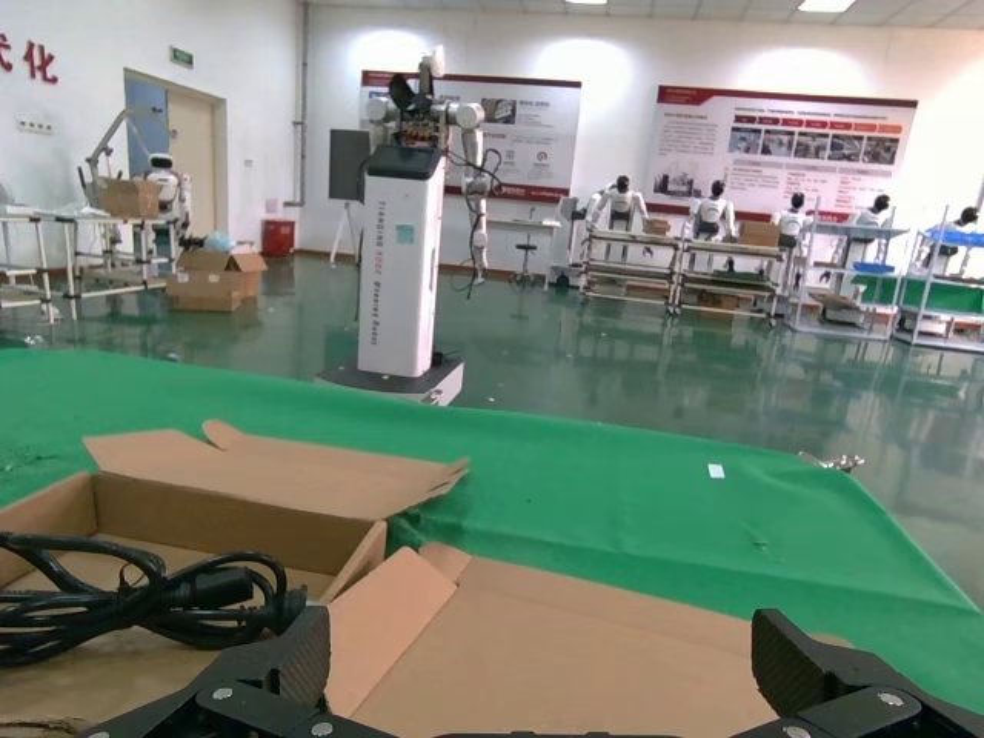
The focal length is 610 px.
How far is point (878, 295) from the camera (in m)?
5.245
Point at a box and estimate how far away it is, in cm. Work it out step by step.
Location: (212, 280)
Endpoints: (168, 278), (259, 284)
Size in pixels = sqrt((259 - 168)^2 + (284 - 278)^2) = 91 px
True size ≈ 73.0 cm
Distance = focal length * true size / size in pixels = 610 * 73.0 / 91 = 489.3 cm
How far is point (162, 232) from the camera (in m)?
5.250
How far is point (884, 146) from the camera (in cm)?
572.4
